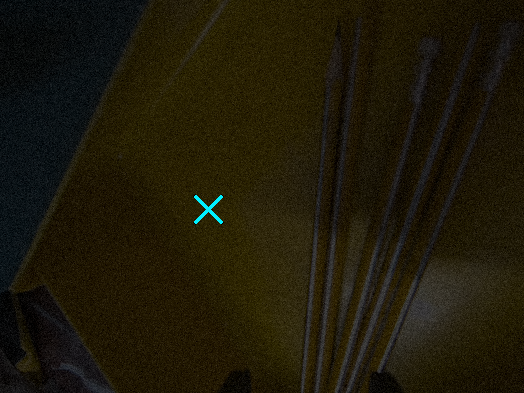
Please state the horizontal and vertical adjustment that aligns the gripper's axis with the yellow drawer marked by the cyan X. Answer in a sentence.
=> I'd say 5.1 centimeters left and 1.2 centimeters up.
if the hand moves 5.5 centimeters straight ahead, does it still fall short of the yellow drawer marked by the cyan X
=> Yes
